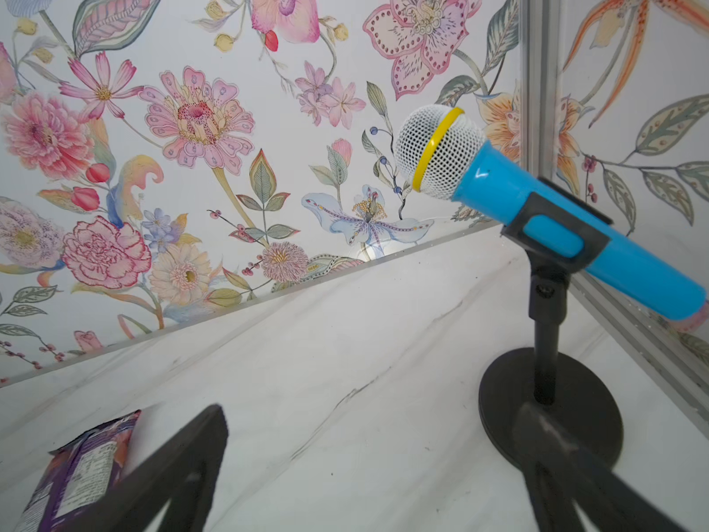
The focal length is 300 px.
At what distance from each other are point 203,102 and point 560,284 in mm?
487

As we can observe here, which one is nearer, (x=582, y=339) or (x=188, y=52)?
(x=582, y=339)

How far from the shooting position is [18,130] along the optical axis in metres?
0.44

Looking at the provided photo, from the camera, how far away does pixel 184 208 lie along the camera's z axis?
0.52 meters

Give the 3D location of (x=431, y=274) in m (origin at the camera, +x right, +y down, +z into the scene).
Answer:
(0.122, 0.012, 0.464)

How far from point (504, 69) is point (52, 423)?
86.6cm

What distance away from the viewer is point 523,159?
0.47m

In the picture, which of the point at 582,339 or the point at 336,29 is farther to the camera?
the point at 336,29

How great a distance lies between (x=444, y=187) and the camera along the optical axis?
17.4 cm

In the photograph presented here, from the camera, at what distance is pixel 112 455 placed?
38.0cm

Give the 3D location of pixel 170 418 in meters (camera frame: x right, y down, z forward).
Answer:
(-0.252, 0.196, 0.431)

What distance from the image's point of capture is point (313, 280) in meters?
0.58

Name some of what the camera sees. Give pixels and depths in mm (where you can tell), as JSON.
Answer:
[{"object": "black stand", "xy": [548, 404]}, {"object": "purple pouch", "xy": [83, 464], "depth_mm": 376}, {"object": "marble table", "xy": [368, 322], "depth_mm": 435}, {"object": "blue toy microphone", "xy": [529, 203], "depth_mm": 157}]

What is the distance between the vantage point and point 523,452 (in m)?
0.09

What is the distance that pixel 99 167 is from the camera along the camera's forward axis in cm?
47.5

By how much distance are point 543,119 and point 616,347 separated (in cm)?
30.8

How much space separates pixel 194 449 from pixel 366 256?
504 millimetres

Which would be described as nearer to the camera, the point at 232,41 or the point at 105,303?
the point at 232,41
